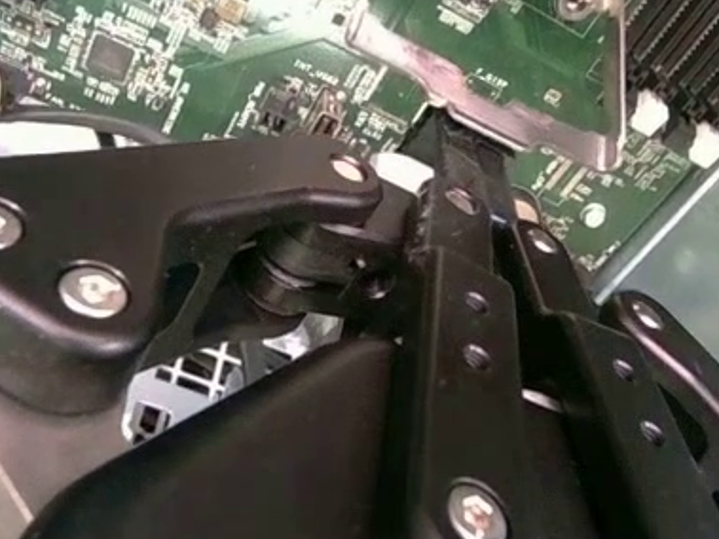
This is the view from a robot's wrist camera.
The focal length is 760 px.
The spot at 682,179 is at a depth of 22.1 cm.
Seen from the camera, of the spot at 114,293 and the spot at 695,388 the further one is the spot at 695,388.
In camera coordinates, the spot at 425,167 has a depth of 14.0 cm.
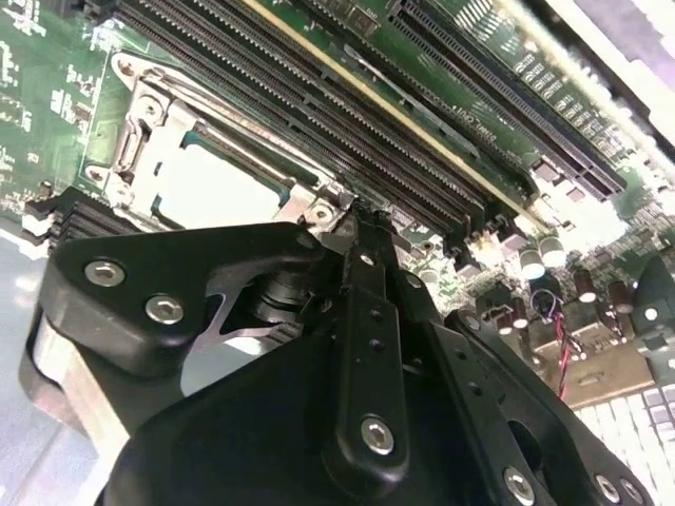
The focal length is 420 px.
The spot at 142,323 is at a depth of 6.6 cm.
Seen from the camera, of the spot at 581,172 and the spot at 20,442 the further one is the spot at 20,442.
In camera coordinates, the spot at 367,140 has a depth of 13.7 cm.
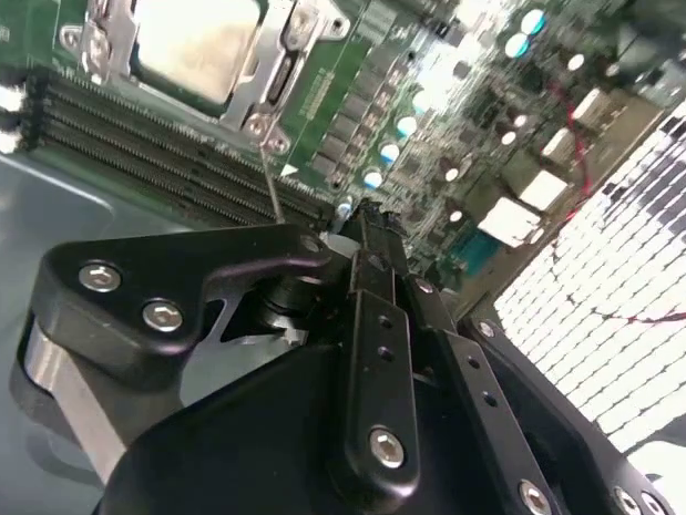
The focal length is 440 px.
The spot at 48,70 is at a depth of 18.3 cm.
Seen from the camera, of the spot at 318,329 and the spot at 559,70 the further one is the spot at 559,70.
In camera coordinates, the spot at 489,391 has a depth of 8.6 cm.
